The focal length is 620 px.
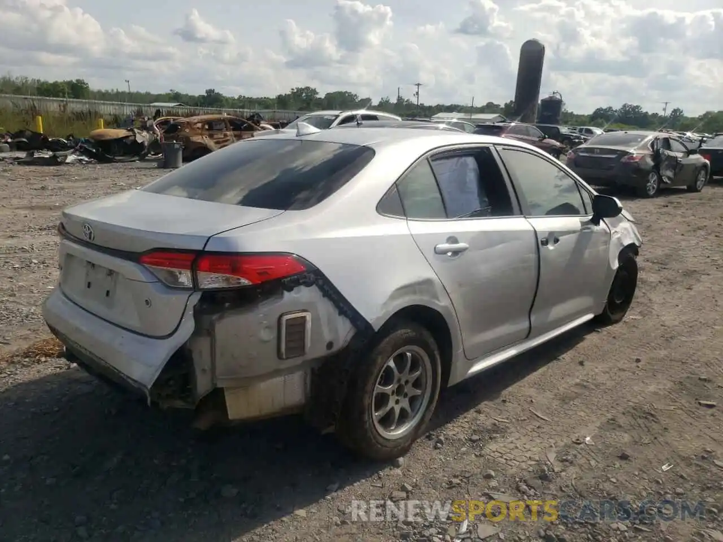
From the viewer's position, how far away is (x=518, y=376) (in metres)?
4.45

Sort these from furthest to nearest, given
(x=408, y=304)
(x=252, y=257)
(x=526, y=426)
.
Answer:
(x=526, y=426), (x=408, y=304), (x=252, y=257)

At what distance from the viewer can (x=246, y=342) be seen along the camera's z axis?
2.60 meters

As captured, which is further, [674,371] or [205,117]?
[205,117]

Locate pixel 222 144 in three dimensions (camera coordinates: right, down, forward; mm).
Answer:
(-4402, -4008, 19812)

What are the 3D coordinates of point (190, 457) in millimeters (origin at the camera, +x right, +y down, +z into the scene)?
(-899, 976, 3271)

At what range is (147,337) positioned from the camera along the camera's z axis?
273cm

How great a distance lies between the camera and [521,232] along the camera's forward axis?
391 centimetres

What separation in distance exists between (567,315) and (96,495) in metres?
3.24

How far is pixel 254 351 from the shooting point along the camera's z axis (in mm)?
2617

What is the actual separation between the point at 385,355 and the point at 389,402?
0.35 metres

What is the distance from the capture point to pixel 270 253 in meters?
2.65

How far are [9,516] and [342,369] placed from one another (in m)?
1.60

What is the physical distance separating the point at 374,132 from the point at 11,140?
2100 cm

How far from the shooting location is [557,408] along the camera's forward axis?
13.1 feet

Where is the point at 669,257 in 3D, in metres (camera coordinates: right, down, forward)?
(4.11, -0.18, 8.34)

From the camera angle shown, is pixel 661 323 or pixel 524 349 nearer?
pixel 524 349

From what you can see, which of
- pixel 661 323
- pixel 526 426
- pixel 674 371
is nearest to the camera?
pixel 526 426

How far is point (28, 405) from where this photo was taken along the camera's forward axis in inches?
147

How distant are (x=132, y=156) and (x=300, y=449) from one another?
64.8 feet

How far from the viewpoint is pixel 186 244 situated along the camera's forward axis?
262 cm

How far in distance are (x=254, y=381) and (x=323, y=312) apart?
42 centimetres
